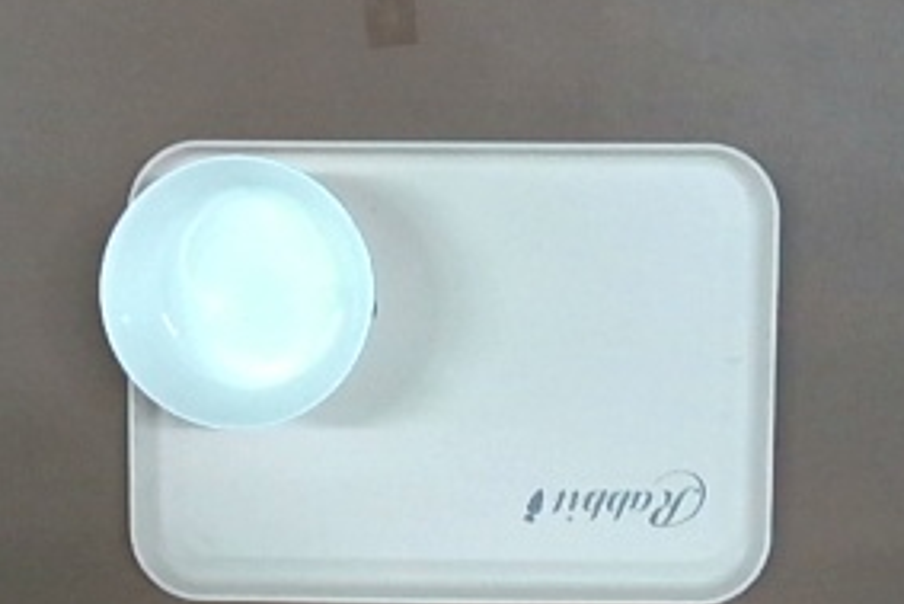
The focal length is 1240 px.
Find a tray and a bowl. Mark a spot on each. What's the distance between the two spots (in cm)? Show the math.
Tray: pixel (570, 394), depth ≈ 59.1 cm
Bowl: pixel (234, 292), depth ≈ 57.5 cm
Gap across the image ≈ 16.5 cm
Depth gap = 59.1 − 57.5 = 1.6 cm
Straight-line distance = √(gap across the image² + depth gap²) = √(16.5² + 1.6²) = 16.6 cm
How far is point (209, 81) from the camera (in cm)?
58.7
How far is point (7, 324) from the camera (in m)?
0.596
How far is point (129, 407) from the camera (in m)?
0.596
